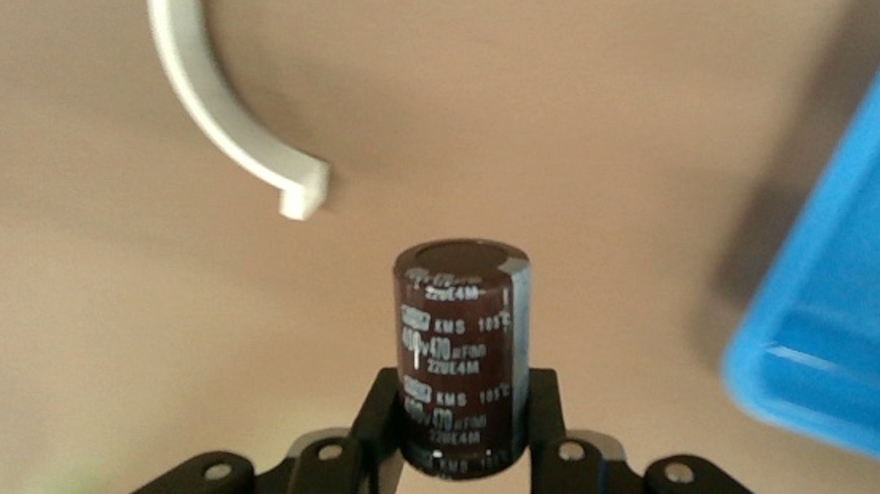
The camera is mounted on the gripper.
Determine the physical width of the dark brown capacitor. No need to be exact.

3 centimetres

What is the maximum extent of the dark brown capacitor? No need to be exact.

5 centimetres

